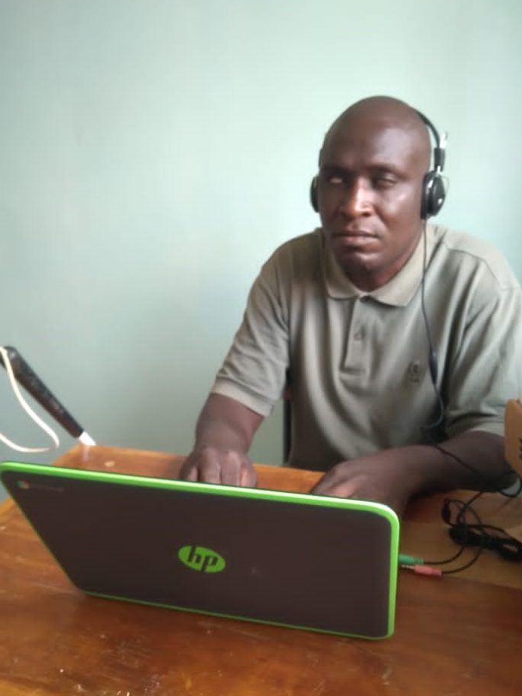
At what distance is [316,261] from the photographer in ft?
3.69

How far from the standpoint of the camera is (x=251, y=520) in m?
0.48

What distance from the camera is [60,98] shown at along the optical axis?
153 centimetres

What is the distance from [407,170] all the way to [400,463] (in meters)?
0.46

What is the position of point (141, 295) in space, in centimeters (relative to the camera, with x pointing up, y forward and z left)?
(15, 166, 33)

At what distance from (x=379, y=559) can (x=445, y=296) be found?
25.7 inches

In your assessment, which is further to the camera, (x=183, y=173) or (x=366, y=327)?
(x=183, y=173)

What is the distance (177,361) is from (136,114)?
65cm

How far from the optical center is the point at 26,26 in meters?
1.50

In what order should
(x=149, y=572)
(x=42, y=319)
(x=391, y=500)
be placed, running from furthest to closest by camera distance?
(x=42, y=319)
(x=391, y=500)
(x=149, y=572)

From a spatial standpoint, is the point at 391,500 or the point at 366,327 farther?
the point at 366,327

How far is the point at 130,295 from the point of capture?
65.6 inches

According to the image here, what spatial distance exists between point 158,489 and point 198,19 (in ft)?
4.12

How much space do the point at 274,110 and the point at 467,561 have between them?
43.6 inches

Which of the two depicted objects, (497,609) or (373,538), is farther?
(497,609)

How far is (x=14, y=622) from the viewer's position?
2.00ft

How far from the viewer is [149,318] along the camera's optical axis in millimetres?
1671

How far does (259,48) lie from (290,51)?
0.23 feet

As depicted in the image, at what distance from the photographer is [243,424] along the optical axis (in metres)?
1.03

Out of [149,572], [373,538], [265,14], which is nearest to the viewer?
[373,538]

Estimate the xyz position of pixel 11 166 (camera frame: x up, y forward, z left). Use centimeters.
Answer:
(50, 164, 68)

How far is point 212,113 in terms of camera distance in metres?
1.44

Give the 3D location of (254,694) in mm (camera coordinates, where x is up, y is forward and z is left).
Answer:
(-301, 512, 6)
